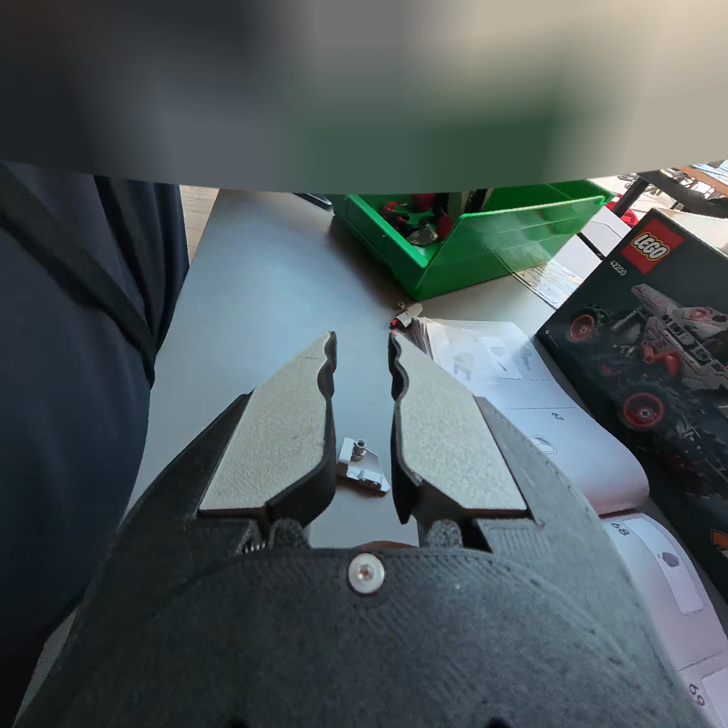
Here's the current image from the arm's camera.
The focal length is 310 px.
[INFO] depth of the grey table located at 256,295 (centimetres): 28.7
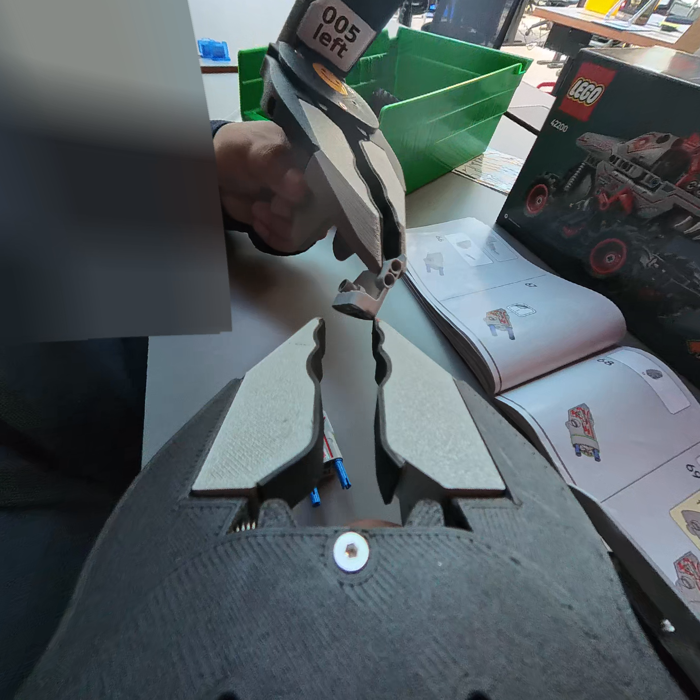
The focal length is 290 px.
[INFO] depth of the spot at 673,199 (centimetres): 19.9
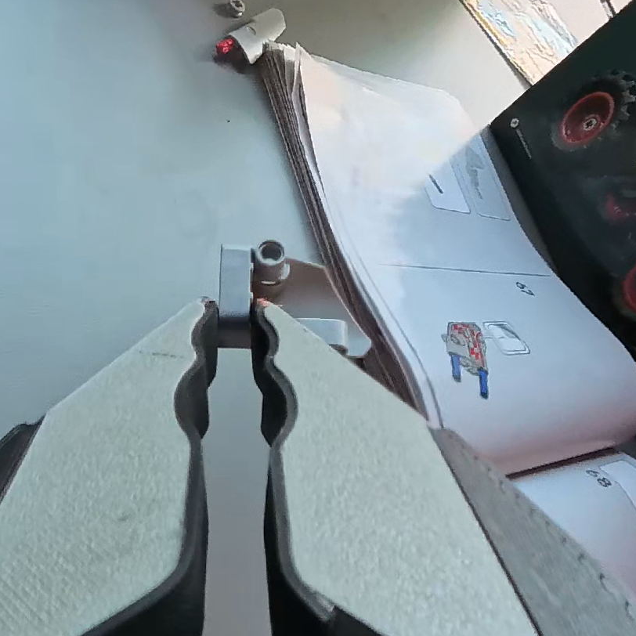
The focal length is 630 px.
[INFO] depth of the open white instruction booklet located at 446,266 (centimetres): 27.1
